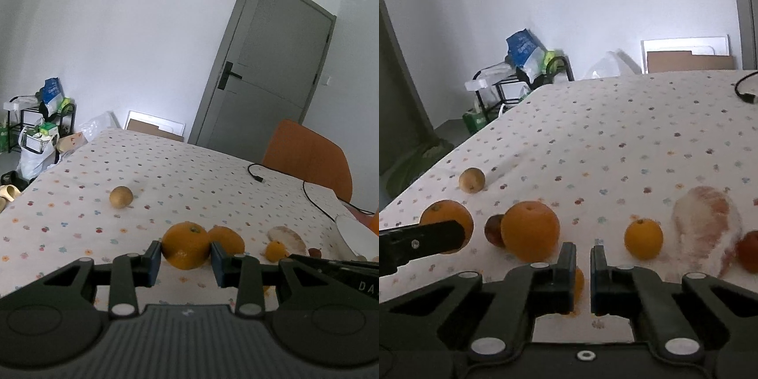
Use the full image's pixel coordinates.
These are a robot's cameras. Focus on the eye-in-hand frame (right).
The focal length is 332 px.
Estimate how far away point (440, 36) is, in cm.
222.2
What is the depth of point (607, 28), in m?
1.70
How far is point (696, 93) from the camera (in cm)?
40.4
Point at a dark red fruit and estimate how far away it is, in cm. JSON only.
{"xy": [495, 230], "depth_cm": 24.2}
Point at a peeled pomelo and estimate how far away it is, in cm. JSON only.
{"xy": [705, 230], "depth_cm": 19.2}
